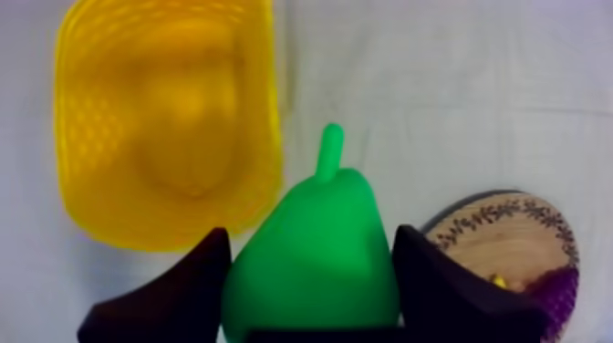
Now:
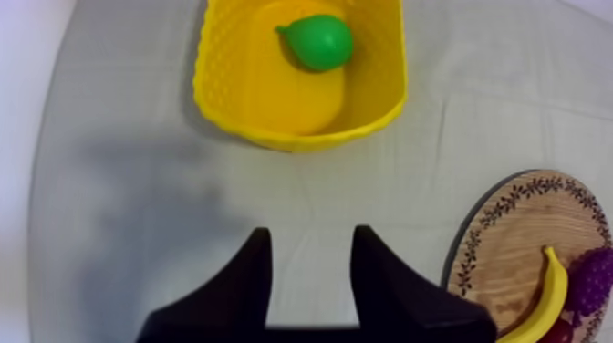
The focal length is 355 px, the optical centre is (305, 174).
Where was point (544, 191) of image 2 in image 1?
[494, 218]
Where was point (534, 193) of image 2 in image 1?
[481, 223]
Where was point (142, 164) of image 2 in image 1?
[62, 235]
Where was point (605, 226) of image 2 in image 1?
[571, 243]
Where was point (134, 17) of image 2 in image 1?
[23, 75]
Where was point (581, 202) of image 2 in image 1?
[543, 223]
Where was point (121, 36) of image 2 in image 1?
[15, 98]
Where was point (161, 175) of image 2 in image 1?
[79, 244]
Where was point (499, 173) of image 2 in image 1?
[439, 205]
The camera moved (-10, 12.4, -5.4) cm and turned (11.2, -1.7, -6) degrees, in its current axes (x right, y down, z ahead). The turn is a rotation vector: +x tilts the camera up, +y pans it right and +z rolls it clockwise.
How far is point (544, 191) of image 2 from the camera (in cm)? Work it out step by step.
Same point in image 1: (494, 218)
Lens distortion: too large to triangulate
Depth by eye ~ 40.1 cm
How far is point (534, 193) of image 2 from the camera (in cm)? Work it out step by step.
Same point in image 1: (481, 223)
Lens distortion: too large to triangulate
Depth by eye ~ 40.0 cm
